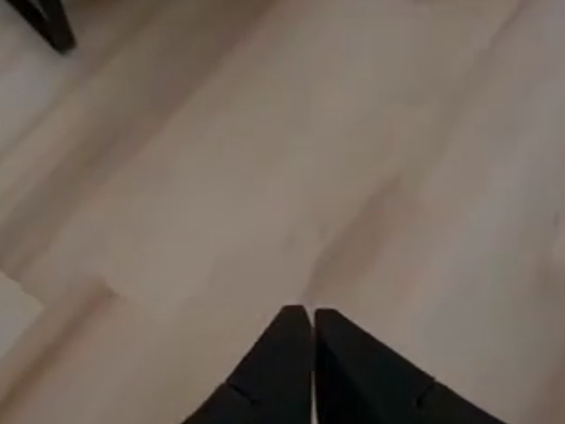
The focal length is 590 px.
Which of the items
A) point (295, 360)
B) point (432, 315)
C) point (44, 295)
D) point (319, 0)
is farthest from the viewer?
point (319, 0)

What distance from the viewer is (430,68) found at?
0.36 m

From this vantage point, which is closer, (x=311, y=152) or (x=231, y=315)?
(x=231, y=315)

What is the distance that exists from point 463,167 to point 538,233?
5.5 centimetres

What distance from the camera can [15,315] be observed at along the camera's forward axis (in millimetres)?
275

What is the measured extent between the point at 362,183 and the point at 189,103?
105mm

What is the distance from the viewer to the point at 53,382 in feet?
0.88

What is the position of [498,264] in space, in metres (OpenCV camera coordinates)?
(0.116, 0.028, 0.323)

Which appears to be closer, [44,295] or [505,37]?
[44,295]

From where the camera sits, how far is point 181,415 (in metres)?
0.27

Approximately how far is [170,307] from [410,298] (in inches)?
4.85

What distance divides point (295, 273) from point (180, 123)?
10.2cm

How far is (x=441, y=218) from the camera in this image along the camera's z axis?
0.33 meters

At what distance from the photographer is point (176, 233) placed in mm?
301

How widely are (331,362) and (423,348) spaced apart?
0.23 meters

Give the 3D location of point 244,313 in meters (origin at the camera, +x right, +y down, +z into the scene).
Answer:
(-0.019, 0.051, 0.293)

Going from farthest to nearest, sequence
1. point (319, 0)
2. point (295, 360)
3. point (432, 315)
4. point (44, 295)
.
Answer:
point (319, 0), point (432, 315), point (44, 295), point (295, 360)

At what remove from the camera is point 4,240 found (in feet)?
0.94

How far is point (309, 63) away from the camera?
0.35 meters

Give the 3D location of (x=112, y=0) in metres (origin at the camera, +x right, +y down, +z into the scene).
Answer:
(-0.097, -0.120, 0.338)

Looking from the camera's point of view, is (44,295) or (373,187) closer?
(44,295)

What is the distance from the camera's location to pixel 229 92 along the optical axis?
331mm

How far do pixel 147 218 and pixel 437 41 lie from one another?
0.20 m
